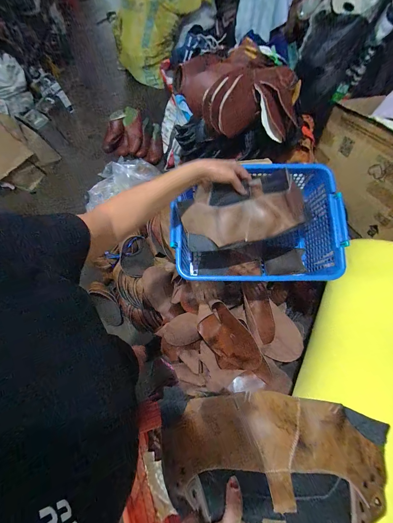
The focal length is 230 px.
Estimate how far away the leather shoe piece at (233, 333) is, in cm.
68.4
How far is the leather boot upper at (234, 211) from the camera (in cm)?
53.9
